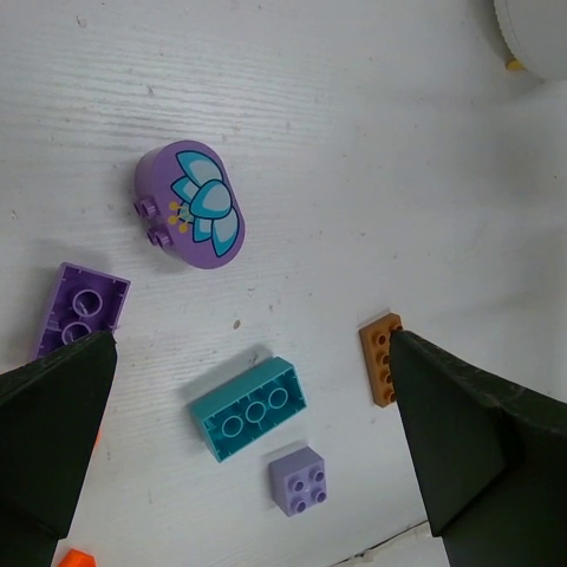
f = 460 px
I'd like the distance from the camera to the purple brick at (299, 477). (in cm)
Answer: about 30 cm
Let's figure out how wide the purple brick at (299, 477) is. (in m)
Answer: about 0.04 m
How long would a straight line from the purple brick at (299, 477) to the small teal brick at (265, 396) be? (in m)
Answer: about 0.07 m
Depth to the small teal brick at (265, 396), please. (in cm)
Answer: about 27 cm
